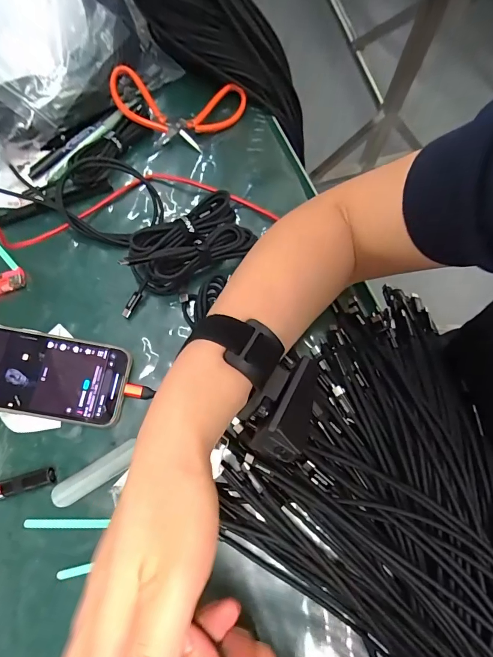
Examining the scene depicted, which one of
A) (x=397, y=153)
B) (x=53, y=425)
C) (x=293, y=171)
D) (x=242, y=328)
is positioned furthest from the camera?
(x=397, y=153)

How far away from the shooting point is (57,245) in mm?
367

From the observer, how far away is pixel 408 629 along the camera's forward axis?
229mm

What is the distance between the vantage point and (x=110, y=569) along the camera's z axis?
0.477 feet

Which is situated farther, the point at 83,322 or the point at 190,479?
the point at 83,322

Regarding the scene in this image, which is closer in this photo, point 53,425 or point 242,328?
point 242,328

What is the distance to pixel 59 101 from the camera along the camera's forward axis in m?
0.39

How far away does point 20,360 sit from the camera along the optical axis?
30.0cm

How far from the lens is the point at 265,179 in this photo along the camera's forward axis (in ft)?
1.31

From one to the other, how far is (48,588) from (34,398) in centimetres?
15.3

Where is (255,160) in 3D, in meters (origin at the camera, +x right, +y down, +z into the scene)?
(0.007, -0.180, 0.410)

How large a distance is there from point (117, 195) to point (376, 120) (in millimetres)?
1049

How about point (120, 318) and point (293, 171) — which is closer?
point (120, 318)

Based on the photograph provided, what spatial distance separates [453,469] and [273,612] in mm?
173

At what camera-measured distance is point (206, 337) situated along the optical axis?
20.7 cm

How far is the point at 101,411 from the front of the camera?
0.30m

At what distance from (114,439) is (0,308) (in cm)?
17.9

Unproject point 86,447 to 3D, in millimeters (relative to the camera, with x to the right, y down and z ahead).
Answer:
(-142, 106, 297)

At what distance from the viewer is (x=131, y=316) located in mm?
338

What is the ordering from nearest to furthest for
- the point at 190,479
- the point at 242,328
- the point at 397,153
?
the point at 190,479
the point at 242,328
the point at 397,153

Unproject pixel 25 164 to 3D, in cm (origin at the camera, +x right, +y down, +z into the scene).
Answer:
(-25.2, -18.4, 40.4)

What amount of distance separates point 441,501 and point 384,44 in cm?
146.5

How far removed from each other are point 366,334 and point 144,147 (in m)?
0.31
